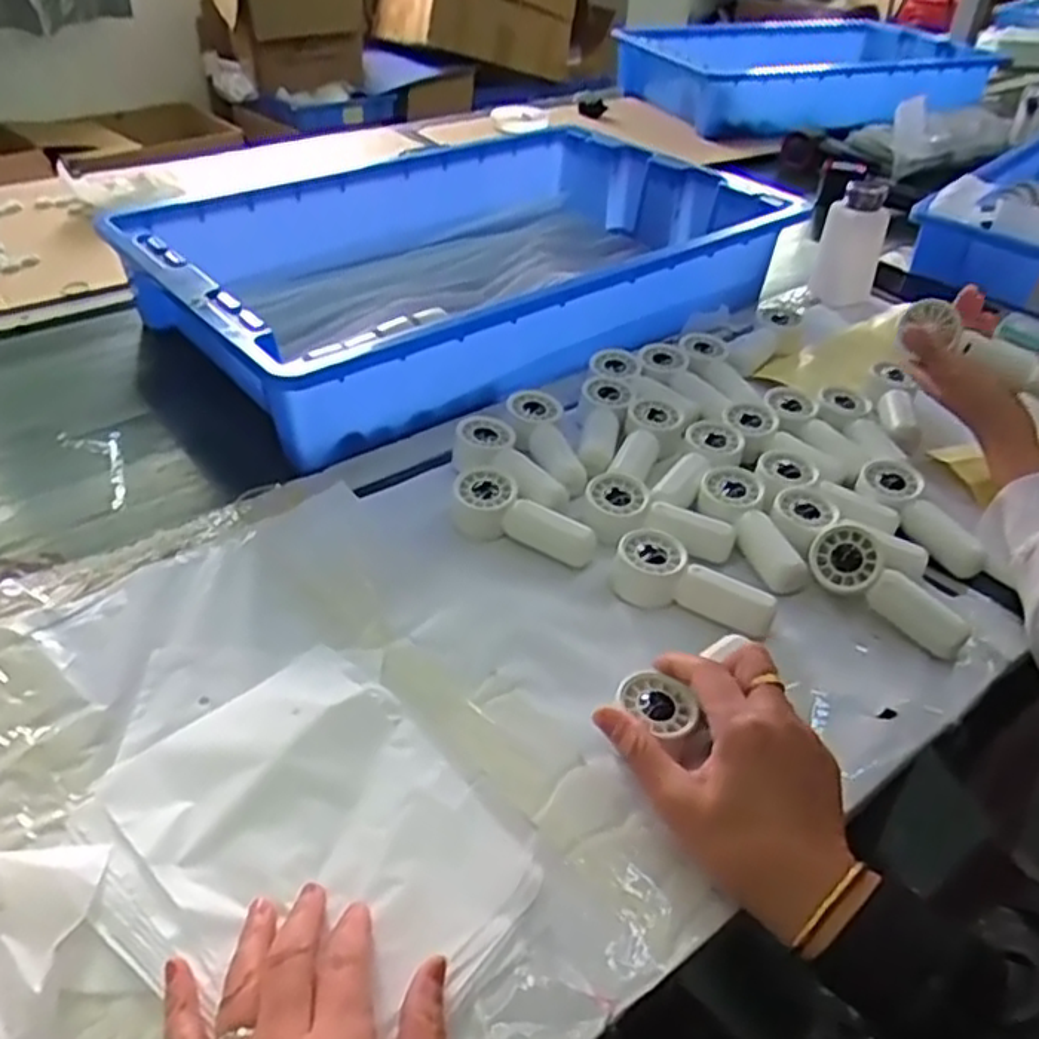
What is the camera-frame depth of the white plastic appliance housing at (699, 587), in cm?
58.3
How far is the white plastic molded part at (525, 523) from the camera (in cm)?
62.2
